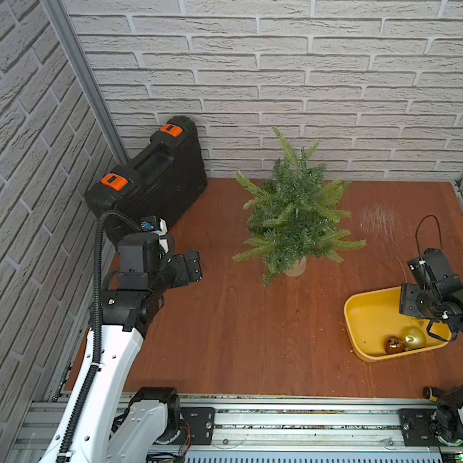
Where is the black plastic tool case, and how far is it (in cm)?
(161, 179), 93.5 cm
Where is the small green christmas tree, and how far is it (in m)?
(290, 219), 0.828 m
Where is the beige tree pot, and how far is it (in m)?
(300, 267), 0.970 m
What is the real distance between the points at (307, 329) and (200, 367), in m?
0.278
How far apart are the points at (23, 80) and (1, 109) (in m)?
0.096
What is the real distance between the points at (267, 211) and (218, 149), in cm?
51.5
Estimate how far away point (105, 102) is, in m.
1.028
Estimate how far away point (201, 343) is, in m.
0.876
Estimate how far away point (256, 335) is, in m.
0.889
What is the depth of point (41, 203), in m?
0.794
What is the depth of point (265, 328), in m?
0.896
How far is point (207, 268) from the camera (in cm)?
100.7
